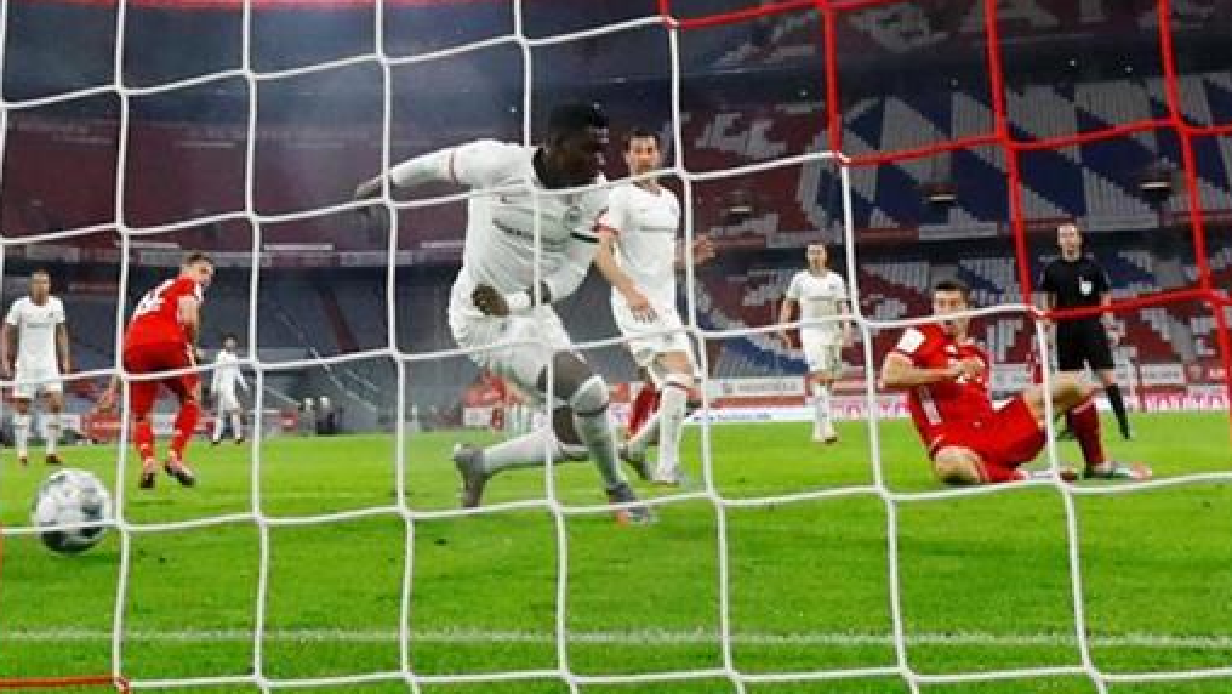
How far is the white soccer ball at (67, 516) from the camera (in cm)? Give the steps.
Edge pixels: (72, 468), (72, 554)
Real span: about 30.7 cm
Span in pixels = 554 - 468 = 86 px
Focal length: about 1470 px
Distance = focal length * real span / span in pixels = 1470 * 30.7 / 86 = 524.8 cm
